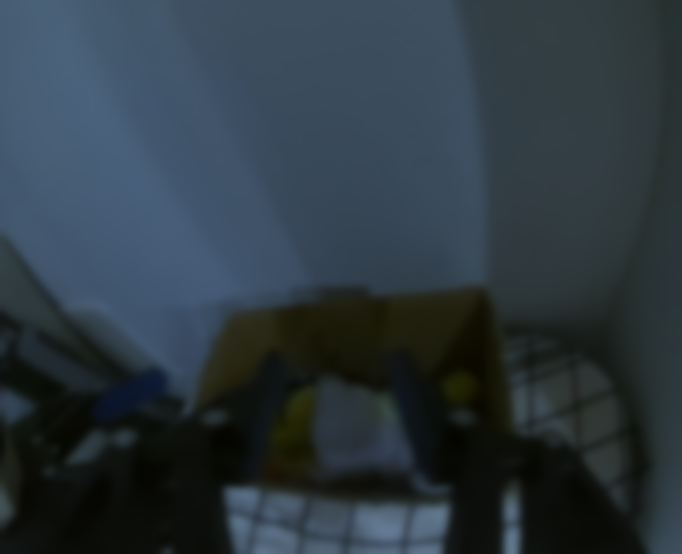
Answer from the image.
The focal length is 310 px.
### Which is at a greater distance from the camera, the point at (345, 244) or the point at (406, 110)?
point at (345, 244)

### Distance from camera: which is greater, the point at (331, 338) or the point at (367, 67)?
point at (331, 338)

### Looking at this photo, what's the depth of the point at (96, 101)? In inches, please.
7.8

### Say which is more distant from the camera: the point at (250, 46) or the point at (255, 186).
point at (255, 186)

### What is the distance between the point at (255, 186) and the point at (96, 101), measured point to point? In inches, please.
8.0

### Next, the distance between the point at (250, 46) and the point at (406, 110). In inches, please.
4.9

